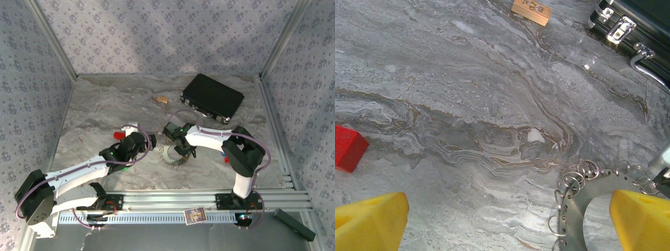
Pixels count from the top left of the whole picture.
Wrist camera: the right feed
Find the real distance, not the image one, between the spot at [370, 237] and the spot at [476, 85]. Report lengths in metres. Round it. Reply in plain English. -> Straight-line distance, the spot at [370, 237] to the spot at [476, 85]: 0.20 m.
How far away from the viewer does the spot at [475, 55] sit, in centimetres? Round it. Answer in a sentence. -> Seen from the camera, the spot at [475, 55] lies at a depth of 27 cm.
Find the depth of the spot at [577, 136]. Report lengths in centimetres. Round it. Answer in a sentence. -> The spot at [577, 136] is at a depth of 26 cm.
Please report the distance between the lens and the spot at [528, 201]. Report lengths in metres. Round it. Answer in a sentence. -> Looking through the camera, the spot at [528, 201] is about 0.21 m away.
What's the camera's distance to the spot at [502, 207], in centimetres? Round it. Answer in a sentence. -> Relative to the camera, the spot at [502, 207] sits at a depth of 20 cm.
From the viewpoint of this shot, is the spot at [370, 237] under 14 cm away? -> yes
